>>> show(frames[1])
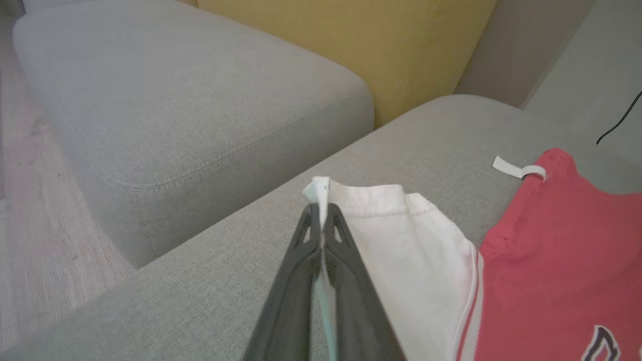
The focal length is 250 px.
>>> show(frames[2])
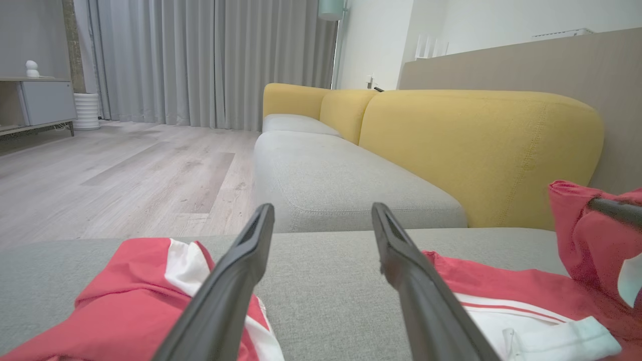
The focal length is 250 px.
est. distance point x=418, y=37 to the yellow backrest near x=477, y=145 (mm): 1331
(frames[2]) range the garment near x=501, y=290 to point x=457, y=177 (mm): 629
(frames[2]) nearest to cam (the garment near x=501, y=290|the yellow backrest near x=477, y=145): garment
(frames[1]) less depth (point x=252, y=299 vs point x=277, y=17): point x=252, y=299
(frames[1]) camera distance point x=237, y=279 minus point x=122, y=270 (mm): -375
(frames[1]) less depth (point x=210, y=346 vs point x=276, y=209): point x=210, y=346
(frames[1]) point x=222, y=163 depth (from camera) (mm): 344
